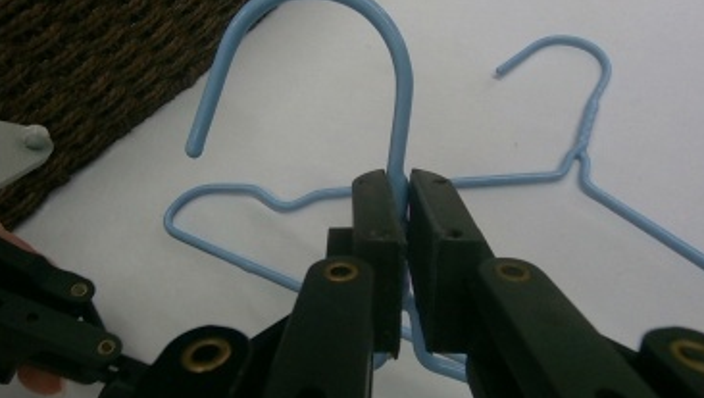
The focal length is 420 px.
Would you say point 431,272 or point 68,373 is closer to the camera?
point 431,272

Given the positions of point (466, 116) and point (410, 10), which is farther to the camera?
point (410, 10)

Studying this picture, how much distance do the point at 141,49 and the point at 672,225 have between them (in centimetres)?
30.2

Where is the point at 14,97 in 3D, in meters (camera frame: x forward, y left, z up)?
(0.220, 0.178, 0.054)

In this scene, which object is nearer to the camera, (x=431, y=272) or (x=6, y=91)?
(x=431, y=272)

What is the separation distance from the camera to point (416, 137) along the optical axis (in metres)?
0.237

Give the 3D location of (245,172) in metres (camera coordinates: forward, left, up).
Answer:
(0.247, 0.062, 0.016)

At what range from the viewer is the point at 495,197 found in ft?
0.695

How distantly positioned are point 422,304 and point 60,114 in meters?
0.251

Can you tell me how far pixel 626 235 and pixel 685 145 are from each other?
62 millimetres

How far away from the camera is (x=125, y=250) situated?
23.6 cm

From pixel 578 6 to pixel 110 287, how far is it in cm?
32.5

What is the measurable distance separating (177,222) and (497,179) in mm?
177

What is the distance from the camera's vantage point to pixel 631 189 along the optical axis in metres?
0.201

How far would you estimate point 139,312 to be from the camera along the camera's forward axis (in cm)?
21.8

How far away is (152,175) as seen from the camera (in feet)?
0.847

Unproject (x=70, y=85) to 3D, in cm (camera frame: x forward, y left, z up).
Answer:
(23.6, 15.9, 6.4)

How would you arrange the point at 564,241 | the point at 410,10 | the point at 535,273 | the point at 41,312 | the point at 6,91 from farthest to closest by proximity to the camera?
the point at 410,10 → the point at 6,91 → the point at 564,241 → the point at 41,312 → the point at 535,273

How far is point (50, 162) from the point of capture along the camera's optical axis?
0.250m

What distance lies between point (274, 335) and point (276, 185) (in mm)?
177

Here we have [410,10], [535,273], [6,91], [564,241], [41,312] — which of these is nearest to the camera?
[535,273]

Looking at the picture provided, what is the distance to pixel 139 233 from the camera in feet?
0.788

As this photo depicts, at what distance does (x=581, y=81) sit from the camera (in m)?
0.234
